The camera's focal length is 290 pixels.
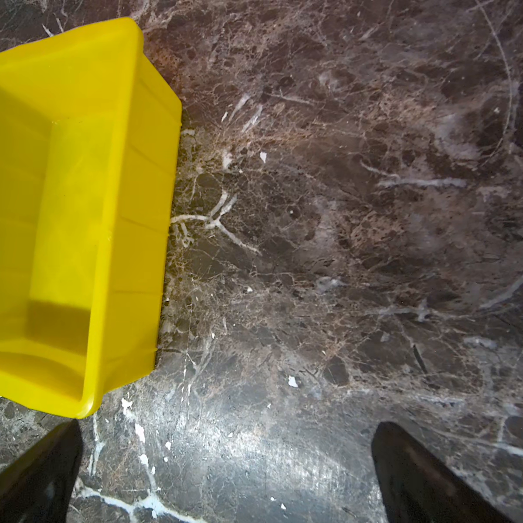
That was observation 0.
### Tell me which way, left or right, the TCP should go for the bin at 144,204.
Left

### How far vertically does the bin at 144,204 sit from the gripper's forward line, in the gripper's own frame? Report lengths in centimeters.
Up: 3.2 centimetres

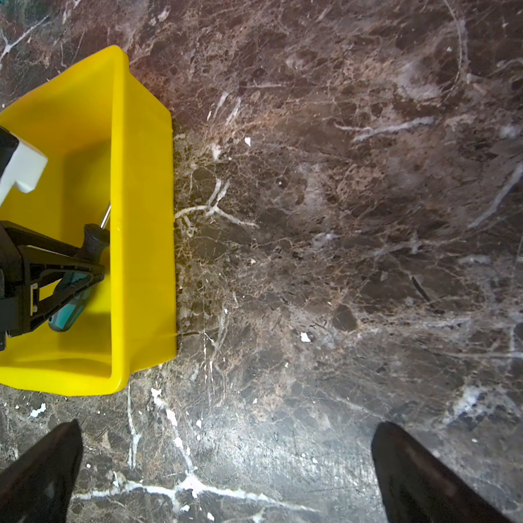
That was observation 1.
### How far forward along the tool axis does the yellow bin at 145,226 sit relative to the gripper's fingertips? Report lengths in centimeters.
15.0 centimetres

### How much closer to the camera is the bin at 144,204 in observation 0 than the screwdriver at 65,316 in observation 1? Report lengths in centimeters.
6.5 centimetres

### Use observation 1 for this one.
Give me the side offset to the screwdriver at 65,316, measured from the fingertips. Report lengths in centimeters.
Left: 14.8 centimetres

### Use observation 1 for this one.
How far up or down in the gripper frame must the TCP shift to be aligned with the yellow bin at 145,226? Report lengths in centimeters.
Up: 1.2 centimetres

